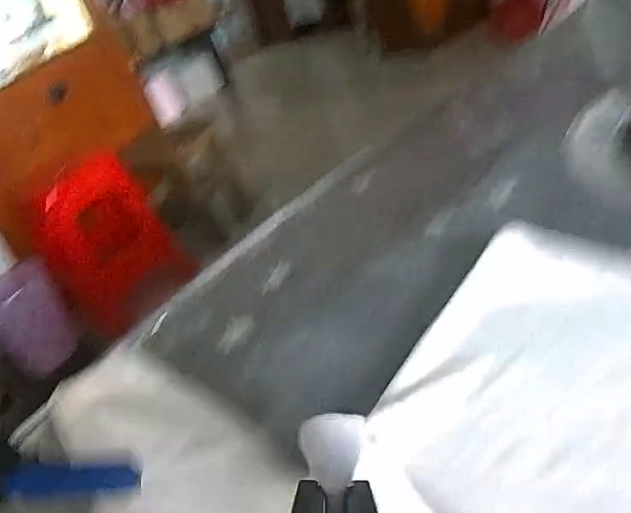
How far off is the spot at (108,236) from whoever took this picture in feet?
Approximately 6.1 ft.
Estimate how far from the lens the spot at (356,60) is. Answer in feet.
The spot at (356,60) sits about 12.3 ft away.
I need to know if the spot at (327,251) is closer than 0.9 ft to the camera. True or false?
False.
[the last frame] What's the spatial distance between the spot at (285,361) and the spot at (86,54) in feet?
Looks like 6.5 ft.
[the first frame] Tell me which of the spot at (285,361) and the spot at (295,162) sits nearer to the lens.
That's the spot at (285,361).
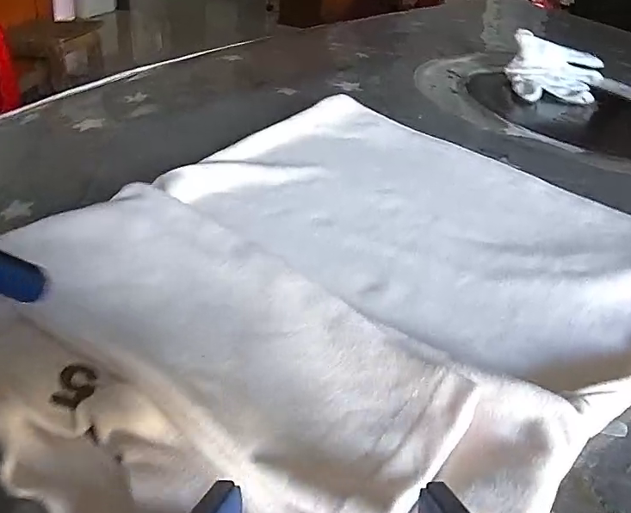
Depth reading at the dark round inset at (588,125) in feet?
Looks like 1.7 ft.
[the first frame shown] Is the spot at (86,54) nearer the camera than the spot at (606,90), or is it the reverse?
That's the spot at (606,90).
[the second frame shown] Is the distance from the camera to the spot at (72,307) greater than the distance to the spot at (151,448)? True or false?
True.
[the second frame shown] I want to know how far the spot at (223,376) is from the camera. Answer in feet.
Roughly 0.7 ft from the viewpoint.
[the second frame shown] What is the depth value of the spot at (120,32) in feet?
The camera is 11.4 ft from the spot at (120,32).
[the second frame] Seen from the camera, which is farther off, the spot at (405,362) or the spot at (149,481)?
It's the spot at (405,362).
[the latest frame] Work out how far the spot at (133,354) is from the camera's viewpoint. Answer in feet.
0.7 ft, roughly.
